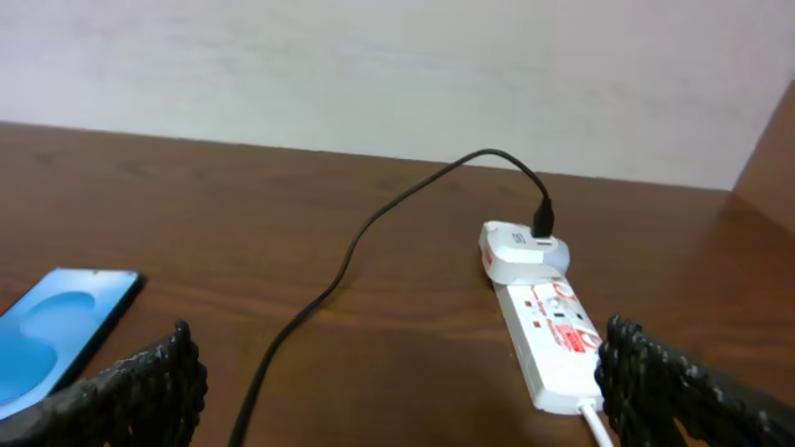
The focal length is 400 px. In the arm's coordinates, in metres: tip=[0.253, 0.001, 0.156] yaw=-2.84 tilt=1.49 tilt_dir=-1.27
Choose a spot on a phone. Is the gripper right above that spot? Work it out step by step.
Phone: pixel (59, 322)
Where the gripper would land: below the picture
Gap right in the picture ≈ -0.234 m
Gap up in the picture ≈ 0.149 m
Picture right, in the arm's axes = (cos(yaw), sin(yaw)) = (cos(-2.84), sin(-2.84)) = (-0.955, -0.297)
Picture up, in the arm's axes = (-sin(yaw), cos(yaw)) = (0.297, -0.955)
Move = gap right · picture right + gap up · picture up = -0.234 · (-0.955, -0.297) + 0.149 · (0.297, -0.955) = (0.268, -0.073) m
Target = tip + move = (0.253, 0.001) + (0.268, -0.073) = (0.521, -0.072) m
Length of the move = √(0.268² + (-0.073)²) = 0.278 m
Lined up (within 0.02 m)? 0.278 ≥ 0.02, so no
